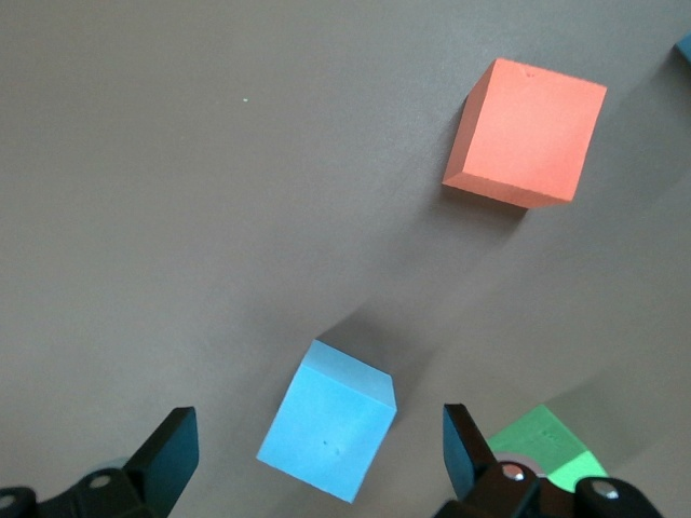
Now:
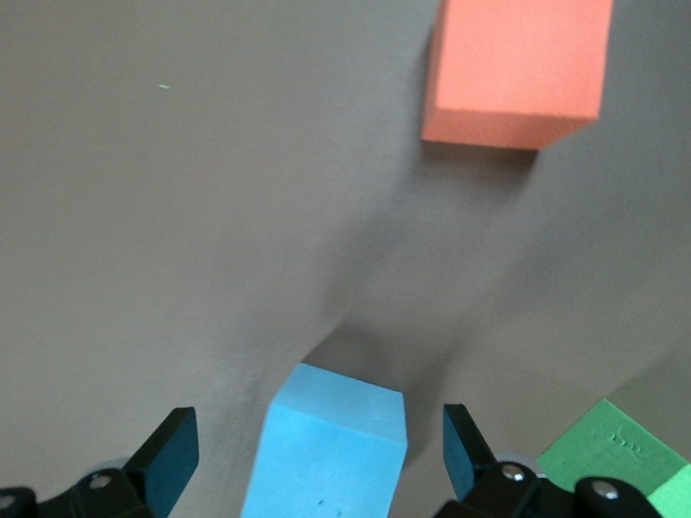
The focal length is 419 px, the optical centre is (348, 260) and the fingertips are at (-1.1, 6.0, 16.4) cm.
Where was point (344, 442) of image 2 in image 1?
[350, 401]
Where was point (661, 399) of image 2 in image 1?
[582, 411]
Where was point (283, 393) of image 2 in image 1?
[307, 357]
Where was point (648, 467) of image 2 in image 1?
[562, 452]
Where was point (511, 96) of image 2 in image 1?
[516, 174]
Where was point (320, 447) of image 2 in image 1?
[331, 401]
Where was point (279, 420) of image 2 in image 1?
[303, 376]
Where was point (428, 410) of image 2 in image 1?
[409, 391]
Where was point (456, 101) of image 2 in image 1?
[476, 169]
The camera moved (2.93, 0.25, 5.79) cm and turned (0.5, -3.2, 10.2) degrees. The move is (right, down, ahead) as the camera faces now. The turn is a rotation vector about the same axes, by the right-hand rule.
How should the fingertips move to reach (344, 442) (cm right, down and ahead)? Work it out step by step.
Match in image 1: (350, 401)
Lens distortion: small
Corrected for the turn = (350, 401) rotated by (-0.5, 3.2, -10.2) degrees = (399, 401)
Shift in x = 399 - 344 = 55 px
Pixels from centre = 399 - 348 = 51 px
Depth = (focal length × move right - pixels from centre × move ahead) / shift = (419 × 2.93 - 51 × 5.79) / 55 = (1227.67 - 295.29) / 55 = 932.38 / 55 = 17.0 cm
Right of the camera = (x - centre x) × depth / focal length = (344 - 348) × 17.0 / 419 = -0.2 cm
Down from the camera = (y - centre y) × depth / focal length = (442 - 260) × 17.0 / 419 = 7.4 cm
Offset = (right, down, depth) - fingertips = (-0.2, 7.4, 17.0) - (-1.1, 6.0, 16.4) = (0.9, 1.4, 0.6) cm
Would the fingertips close on that exact spot? maybe
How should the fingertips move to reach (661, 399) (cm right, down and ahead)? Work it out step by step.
Match in image 1: (582, 411)
Lens distortion: small
Corrected for the turn = (582, 411) rotated by (-0.5, 3.2, -10.2) degrees = (639, 373)
Shift in y = 373 - 399 = -26 px
Pixels from centre = 373 - 260 = 113 px
Depth = (focal length × move down - pixels from centre × move ahead) / shift = (419 × 0.25 - 113 × 5.79) / (-26) = (104.75 - 654.27) / (-26) = -549.52 / (-26) = 21.1 cm
Right of the camera ≈ 16.0 cm
Down from the camera ≈ 7.1 cm
Offset = (right, down, depth) - fingertips = (16.0, 7.1, 21.1) - (-1.1, 6.0, 16.4) = (17.1, 1.1, 4.7) cm
Would the fingertips close on that exact spot? no
